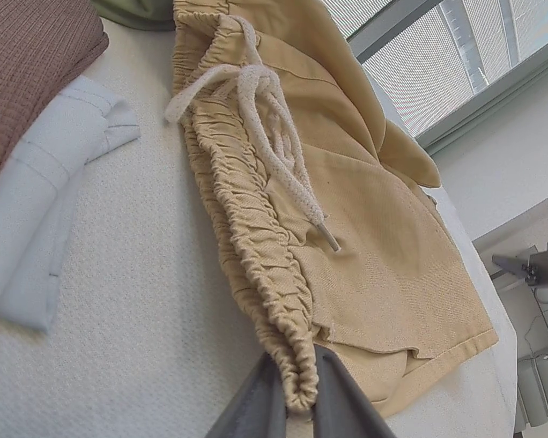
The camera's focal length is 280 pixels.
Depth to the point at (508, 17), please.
1.099 meters.

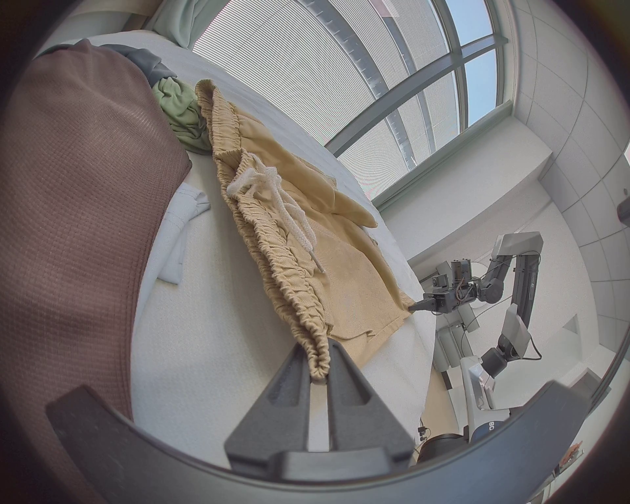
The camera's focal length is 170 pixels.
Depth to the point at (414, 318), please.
0.452 meters.

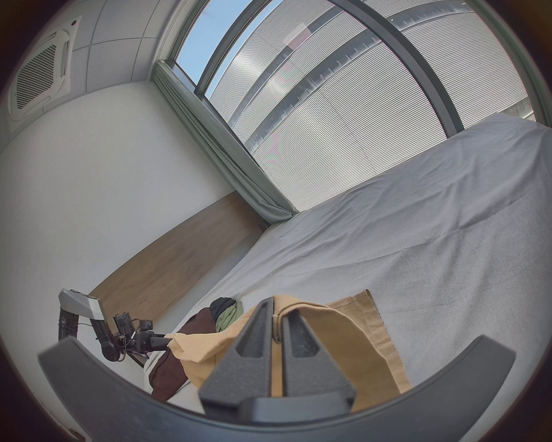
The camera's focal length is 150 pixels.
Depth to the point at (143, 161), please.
0.895 meters.

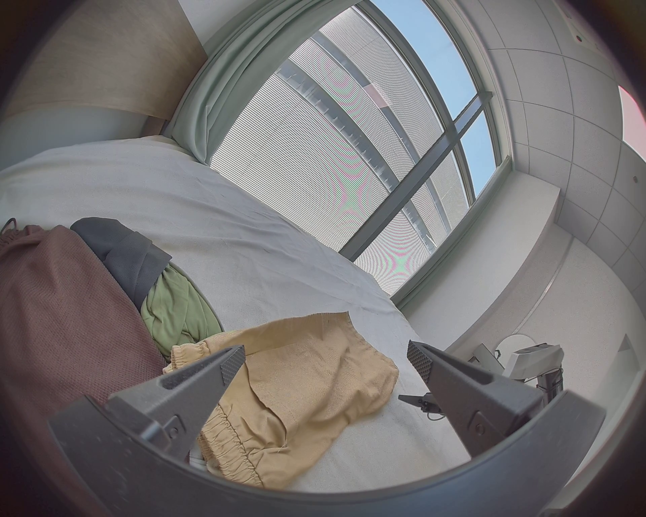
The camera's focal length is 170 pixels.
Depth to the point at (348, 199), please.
1.335 meters.

